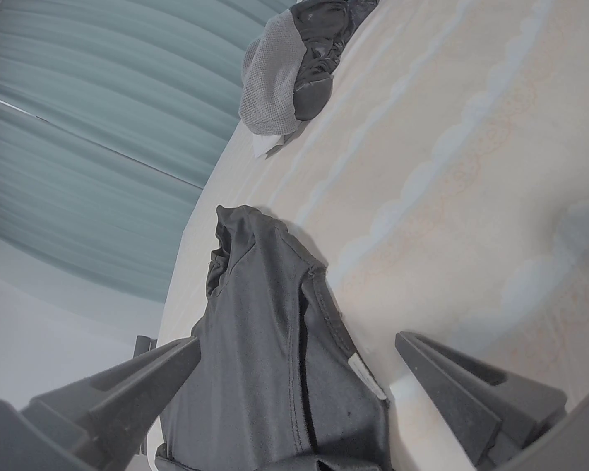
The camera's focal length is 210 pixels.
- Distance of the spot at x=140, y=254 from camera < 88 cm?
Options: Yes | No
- No
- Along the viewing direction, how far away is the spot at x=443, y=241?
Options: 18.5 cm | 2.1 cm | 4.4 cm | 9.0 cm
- 9.0 cm
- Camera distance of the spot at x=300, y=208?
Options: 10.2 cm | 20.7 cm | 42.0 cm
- 20.7 cm
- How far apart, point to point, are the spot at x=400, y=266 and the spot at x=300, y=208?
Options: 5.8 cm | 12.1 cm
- 12.1 cm
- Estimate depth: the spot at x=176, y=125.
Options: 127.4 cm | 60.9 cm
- 127.4 cm
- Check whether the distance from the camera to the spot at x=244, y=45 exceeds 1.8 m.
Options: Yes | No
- No
